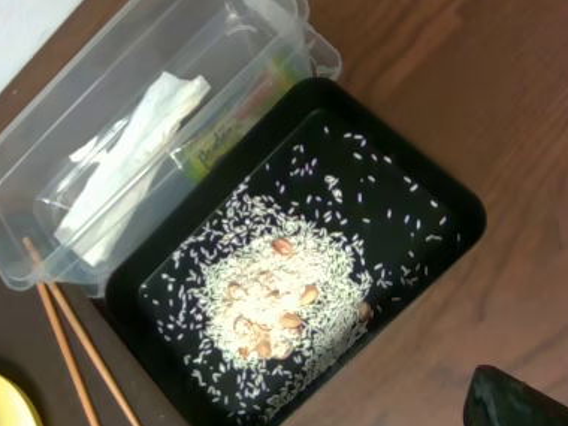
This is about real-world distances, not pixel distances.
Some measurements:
The estimated distance from pixel (x=438, y=90) to pixel (x=513, y=105) is 0.06 meters.
The z-distance from the camera to pixel (x=486, y=172) is 0.40 meters.
In this image, the depth of pixel (x=470, y=5) is roughly 0.43 meters.
Along the camera's viewing axis, pixel (x=82, y=250) is 0.41 meters out.
